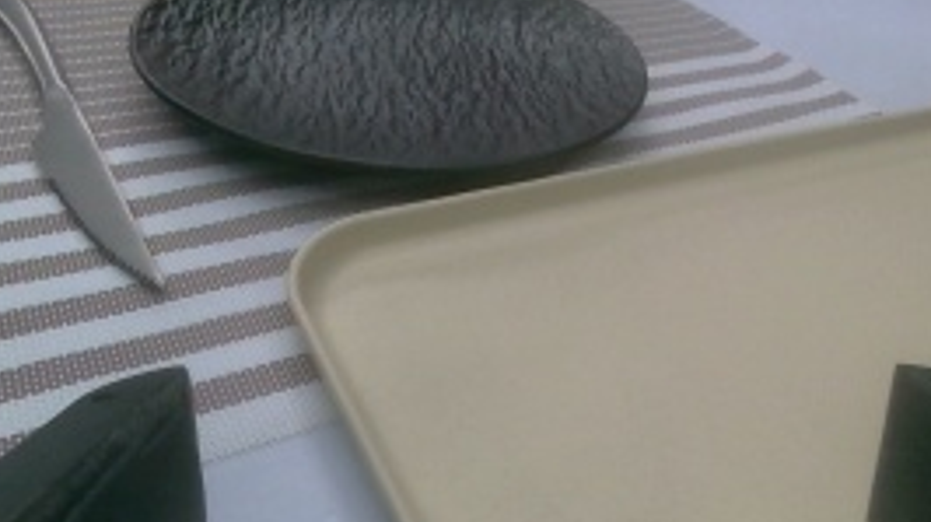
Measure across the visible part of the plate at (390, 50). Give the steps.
Physical size ≈ 20.4 cm
Edge pixels: (130, 42), (647, 76)
Size in the image = √((647 - 130)² + (76 - 42)²) = 518 px
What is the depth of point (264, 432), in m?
0.192
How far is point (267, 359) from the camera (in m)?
0.208
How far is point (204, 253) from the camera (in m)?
0.236
